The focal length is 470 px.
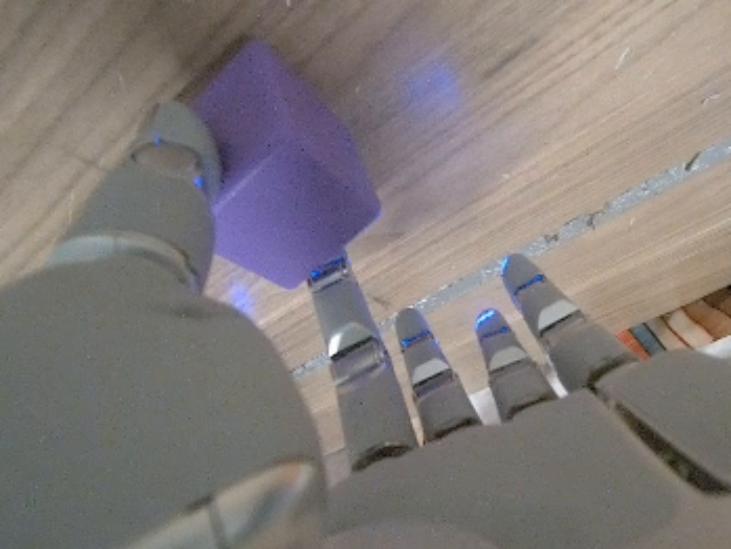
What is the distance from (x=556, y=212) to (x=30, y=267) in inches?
9.68

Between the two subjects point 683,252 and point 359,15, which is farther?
point 683,252

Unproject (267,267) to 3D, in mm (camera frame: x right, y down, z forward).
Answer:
(-27, -1, 147)

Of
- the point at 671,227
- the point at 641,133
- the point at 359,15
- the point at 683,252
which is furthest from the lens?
the point at 683,252

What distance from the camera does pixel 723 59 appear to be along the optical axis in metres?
0.178

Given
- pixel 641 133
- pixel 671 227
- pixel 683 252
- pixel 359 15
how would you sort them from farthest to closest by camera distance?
pixel 683 252 > pixel 671 227 > pixel 641 133 > pixel 359 15

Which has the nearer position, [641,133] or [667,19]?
[667,19]

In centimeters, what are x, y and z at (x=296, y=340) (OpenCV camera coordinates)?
(-4.3, 4.2, 32.7)

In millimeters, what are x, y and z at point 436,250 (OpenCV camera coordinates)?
(42, -12, 263)

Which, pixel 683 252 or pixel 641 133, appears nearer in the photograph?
pixel 641 133

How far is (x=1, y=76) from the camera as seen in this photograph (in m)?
0.153

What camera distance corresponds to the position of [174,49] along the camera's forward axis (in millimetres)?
151

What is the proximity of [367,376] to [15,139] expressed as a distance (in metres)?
0.129

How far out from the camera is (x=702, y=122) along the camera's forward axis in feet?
0.682

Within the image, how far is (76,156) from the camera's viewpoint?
0.584 ft

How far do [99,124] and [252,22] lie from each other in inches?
2.36

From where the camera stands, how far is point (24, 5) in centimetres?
13.8

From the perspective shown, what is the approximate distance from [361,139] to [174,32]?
0.067 metres

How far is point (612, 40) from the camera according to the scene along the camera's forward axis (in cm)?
16.5

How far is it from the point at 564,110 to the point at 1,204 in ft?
0.693

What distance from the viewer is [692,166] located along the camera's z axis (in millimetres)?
234

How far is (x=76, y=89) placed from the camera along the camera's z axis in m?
0.158

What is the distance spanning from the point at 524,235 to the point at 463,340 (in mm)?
141
